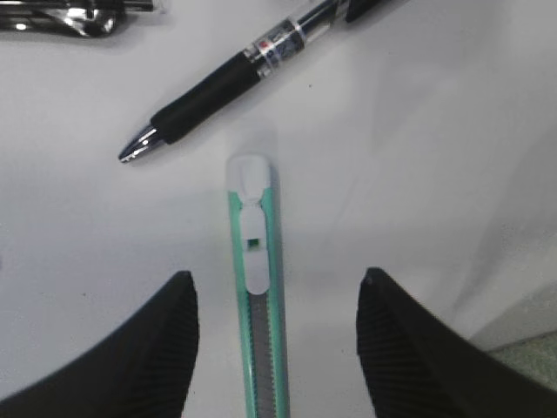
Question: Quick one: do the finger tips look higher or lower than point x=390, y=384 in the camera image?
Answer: higher

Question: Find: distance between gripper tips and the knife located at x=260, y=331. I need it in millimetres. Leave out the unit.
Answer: 50

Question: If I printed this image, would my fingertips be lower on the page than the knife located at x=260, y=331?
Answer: no

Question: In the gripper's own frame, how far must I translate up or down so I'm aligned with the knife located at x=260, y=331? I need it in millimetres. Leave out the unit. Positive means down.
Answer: 42

